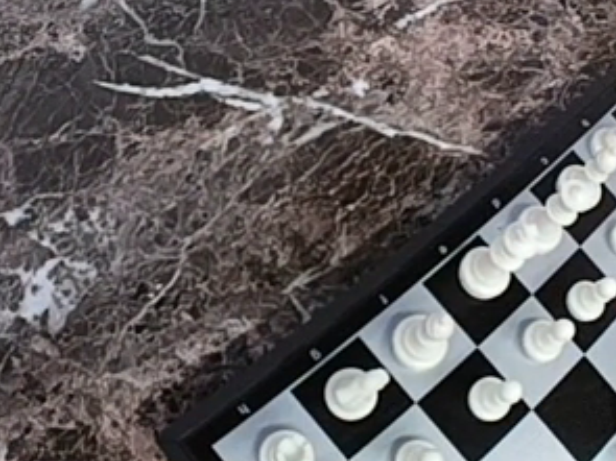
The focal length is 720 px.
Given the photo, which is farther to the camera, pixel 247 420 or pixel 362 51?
pixel 362 51

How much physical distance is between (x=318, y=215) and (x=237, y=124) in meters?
0.052

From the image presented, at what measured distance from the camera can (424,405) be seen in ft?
0.812

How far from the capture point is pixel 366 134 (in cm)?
30.3

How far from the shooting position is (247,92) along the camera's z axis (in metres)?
0.302

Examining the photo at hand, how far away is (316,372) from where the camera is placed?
24.7 centimetres

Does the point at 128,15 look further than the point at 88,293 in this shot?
Yes

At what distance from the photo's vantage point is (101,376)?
253 millimetres

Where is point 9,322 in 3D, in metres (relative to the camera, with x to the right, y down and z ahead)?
(-0.112, 0.036, 0.254)

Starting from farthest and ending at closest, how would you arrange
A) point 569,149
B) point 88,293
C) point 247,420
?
point 569,149, point 88,293, point 247,420

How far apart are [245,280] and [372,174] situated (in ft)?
0.231

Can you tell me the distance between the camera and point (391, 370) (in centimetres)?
25.0

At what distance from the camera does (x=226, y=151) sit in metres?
0.291

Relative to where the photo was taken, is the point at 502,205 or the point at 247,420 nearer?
the point at 247,420

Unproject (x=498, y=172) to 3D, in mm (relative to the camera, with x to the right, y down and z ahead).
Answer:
(78, -23, 286)

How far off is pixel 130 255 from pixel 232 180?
0.169ft

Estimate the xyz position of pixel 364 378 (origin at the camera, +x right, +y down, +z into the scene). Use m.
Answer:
(0.018, 0.047, 0.226)

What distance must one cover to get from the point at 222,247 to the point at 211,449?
0.263ft

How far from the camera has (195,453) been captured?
232 millimetres

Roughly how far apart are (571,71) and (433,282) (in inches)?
5.68

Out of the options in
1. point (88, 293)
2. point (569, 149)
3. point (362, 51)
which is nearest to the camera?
point (88, 293)

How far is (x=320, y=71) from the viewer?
31.1 cm

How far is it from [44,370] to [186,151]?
0.105 metres
